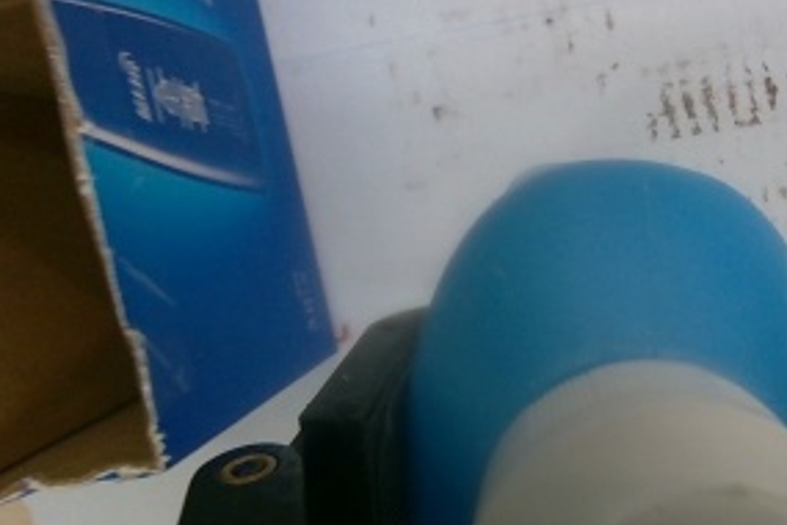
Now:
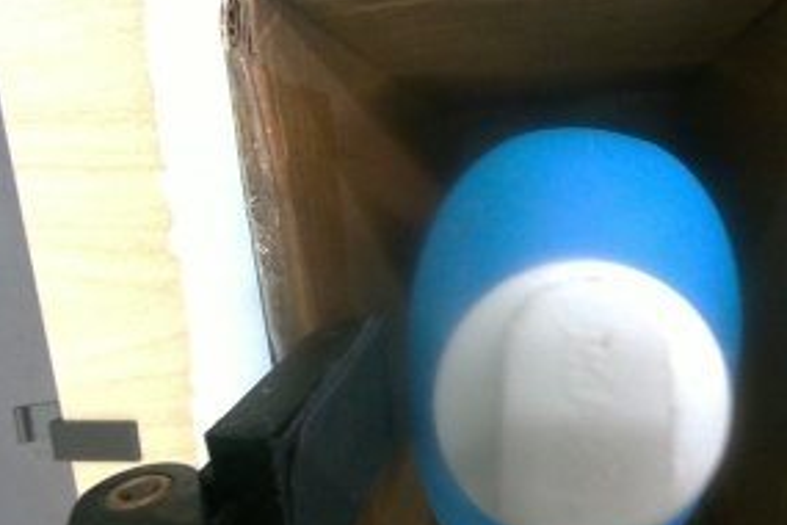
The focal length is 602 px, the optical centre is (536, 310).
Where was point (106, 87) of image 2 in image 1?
out of view
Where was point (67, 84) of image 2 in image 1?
out of view
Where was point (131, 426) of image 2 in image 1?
out of view
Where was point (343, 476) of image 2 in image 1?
on the gripper
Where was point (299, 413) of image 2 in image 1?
on the gripper
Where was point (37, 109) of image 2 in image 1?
out of view
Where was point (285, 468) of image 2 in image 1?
on the gripper
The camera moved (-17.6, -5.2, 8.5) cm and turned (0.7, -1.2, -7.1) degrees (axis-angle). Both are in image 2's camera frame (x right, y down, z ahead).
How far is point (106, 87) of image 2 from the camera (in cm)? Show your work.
Match in image 1: out of view, so can't triangulate
Depth by eye ≈ 26.8 cm
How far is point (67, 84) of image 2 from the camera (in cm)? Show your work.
Match in image 1: out of view, so can't triangulate
Depth by eye ≈ 27.0 cm
